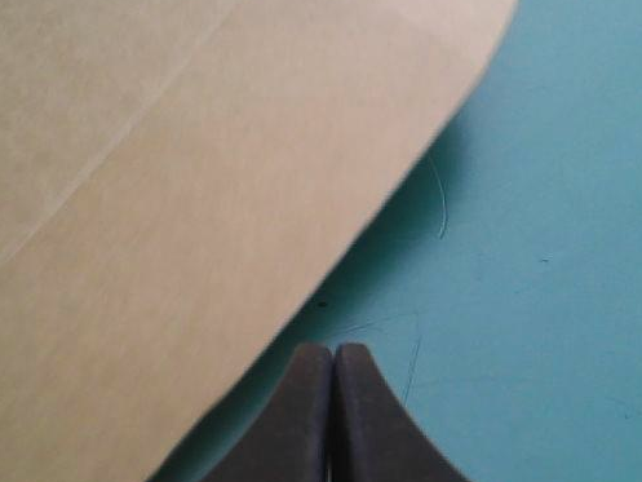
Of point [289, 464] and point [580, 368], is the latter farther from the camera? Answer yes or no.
Yes
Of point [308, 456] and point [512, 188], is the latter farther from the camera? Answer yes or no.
Yes
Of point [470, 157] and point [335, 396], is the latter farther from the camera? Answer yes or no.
No
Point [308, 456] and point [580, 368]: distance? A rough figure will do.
Approximately 0.18 m
